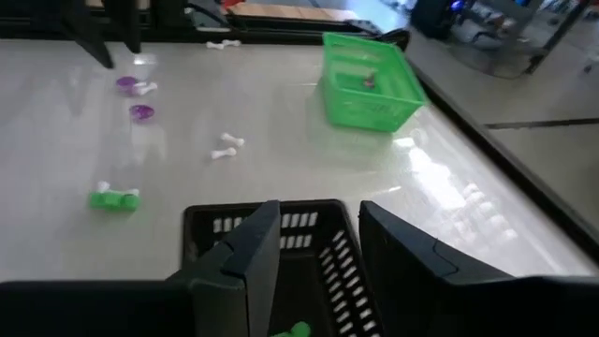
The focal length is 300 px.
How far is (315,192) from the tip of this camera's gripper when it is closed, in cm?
18.9

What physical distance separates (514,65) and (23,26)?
147.17 inches

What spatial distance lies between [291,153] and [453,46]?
11.522ft

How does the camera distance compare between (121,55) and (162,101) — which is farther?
(121,55)

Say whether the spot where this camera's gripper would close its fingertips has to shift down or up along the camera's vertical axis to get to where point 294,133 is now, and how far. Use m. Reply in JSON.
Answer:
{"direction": "up", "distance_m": 0.056}

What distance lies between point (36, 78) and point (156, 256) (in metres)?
0.271

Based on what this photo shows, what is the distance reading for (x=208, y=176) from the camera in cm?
28.5

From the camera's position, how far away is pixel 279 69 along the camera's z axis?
449 millimetres

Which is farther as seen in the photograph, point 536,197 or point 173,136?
point 536,197

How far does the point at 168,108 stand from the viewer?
0.341 meters

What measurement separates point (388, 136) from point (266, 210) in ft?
1.052

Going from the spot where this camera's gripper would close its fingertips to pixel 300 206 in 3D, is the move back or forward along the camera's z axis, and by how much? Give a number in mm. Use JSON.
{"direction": "forward", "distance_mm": 107}

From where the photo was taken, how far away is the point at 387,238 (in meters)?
0.082

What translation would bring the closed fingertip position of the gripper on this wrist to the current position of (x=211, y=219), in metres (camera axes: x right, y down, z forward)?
(-0.068, 0.018, 0.095)

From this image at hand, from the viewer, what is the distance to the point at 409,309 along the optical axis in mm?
72

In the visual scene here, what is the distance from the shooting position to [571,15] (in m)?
2.625

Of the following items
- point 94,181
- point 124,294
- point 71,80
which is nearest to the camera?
point 124,294

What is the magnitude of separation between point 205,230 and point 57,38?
0.375 m

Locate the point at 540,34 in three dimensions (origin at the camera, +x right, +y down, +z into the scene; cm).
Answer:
(240.3, -129.9, 298.0)

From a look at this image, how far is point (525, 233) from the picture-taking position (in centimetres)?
31.5

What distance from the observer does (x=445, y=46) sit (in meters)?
3.134

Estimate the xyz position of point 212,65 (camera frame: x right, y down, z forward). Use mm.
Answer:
(-117, -139, 421)

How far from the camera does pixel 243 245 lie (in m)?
0.072

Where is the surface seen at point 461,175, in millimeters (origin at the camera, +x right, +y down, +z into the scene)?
(195, 12, 361)

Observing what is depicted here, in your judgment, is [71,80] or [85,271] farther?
[71,80]

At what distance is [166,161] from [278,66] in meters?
0.240

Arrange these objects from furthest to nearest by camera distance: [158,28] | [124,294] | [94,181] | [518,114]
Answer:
[518,114] → [158,28] → [94,181] → [124,294]
